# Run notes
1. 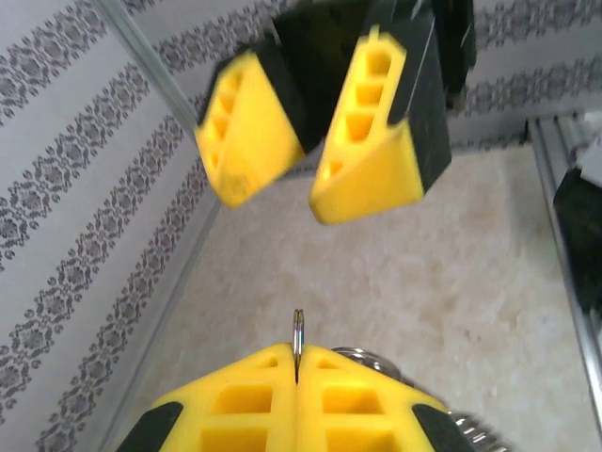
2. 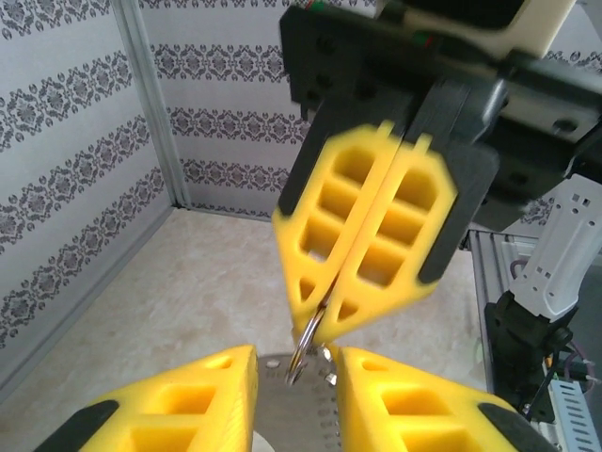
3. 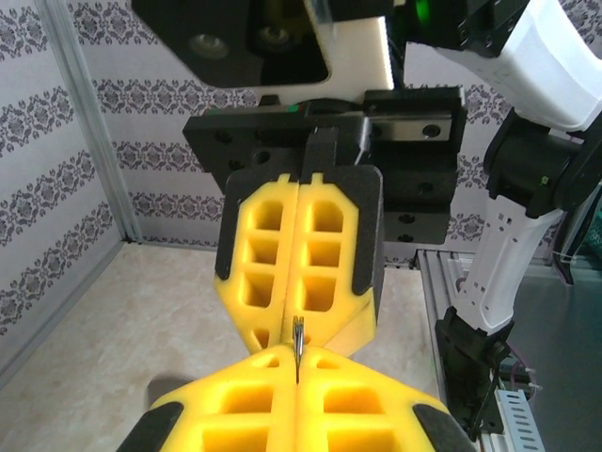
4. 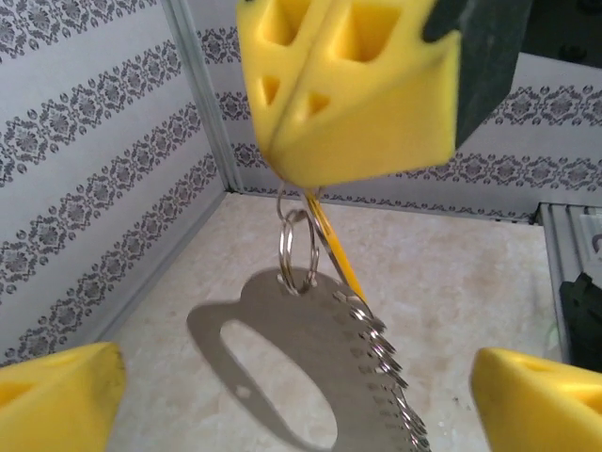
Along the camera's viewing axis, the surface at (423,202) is 85.0 centimeters out.
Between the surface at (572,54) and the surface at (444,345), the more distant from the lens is the surface at (444,345).
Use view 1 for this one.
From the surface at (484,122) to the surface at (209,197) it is 68.1 centimeters.
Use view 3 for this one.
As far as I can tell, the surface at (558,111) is 30.5 centimeters from the camera.
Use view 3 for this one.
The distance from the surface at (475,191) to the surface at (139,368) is 72.2 centimeters.
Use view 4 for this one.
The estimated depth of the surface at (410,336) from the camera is 57.3 centimeters.
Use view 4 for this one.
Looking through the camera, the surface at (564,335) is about 53.0 centimeters away.
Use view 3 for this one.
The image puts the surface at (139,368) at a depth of 62.8 centimeters.
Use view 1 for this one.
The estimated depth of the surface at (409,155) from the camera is 11.5 centimeters.
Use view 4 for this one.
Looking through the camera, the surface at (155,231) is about 80.3 centimeters away.
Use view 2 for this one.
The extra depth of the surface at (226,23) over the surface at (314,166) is 59.3 centimeters.
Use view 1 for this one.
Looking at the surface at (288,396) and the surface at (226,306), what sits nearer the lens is the surface at (288,396).
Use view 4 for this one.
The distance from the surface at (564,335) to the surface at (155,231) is 76.0 centimeters.
